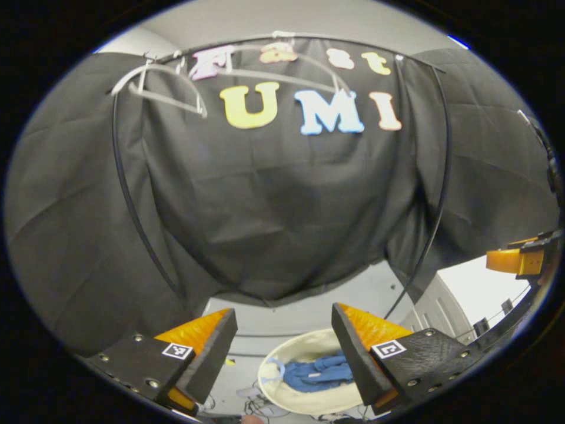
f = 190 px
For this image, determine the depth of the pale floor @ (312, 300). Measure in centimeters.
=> Roughly 111.5 cm.
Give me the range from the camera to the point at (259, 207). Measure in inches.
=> Roughly 40.2 in.
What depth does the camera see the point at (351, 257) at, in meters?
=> Roughly 1.200 m.
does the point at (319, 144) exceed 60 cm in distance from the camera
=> Yes.
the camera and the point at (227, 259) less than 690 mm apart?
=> No.
